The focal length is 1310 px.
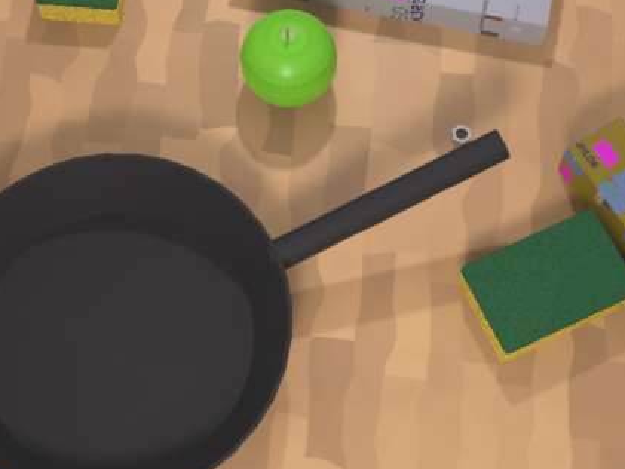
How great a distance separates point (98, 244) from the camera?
914 millimetres

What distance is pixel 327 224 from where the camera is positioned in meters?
0.867

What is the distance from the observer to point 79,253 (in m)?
0.911

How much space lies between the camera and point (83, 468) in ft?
2.817

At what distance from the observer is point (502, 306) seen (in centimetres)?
87.2

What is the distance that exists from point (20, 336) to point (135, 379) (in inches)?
3.36

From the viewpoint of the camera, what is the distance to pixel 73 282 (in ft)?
2.965

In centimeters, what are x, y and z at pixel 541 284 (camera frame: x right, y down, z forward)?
(15.4, 3.3, 87.8)

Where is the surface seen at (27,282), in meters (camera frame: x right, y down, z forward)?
(-0.196, 0.033, 0.904)

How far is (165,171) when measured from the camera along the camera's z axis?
2.936ft

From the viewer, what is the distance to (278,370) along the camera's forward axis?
842 mm

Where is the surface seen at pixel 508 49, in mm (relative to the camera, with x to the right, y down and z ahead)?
(146, -138, 971)

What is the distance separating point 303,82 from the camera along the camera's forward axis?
90.7cm
